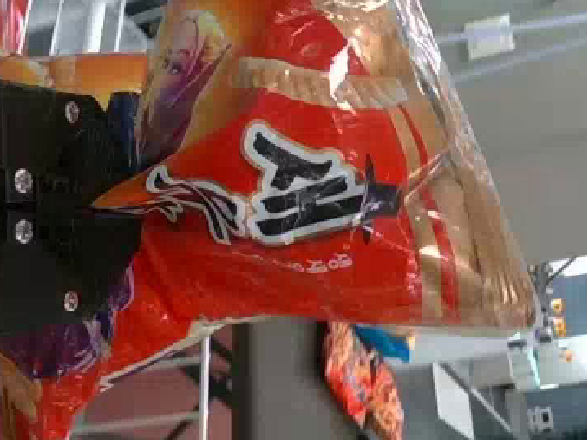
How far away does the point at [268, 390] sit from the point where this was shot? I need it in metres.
0.99 metres

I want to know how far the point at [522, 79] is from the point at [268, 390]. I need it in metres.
1.01 metres

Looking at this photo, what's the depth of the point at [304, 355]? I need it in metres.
1.15 metres

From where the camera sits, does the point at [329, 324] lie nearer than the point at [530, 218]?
yes

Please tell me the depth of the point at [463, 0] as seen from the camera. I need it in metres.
1.76 metres

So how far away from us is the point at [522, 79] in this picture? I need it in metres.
1.54 metres

